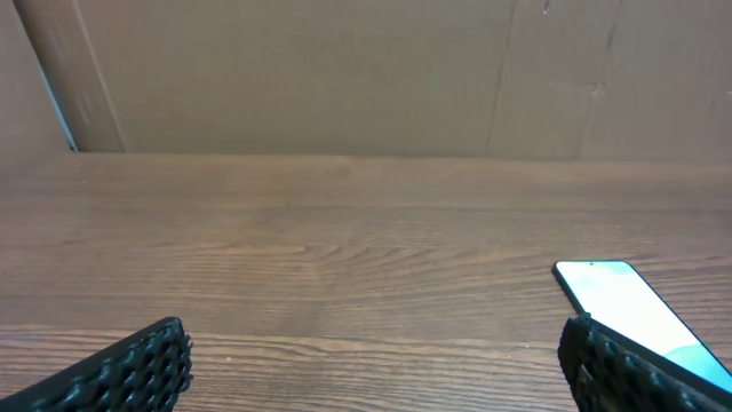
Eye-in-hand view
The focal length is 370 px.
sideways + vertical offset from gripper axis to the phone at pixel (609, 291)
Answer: Move 21.7 centimeters to the right and 14.1 centimeters down.
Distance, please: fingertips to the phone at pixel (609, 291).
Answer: Around 32.3 centimeters to the phone at pixel (609, 291).
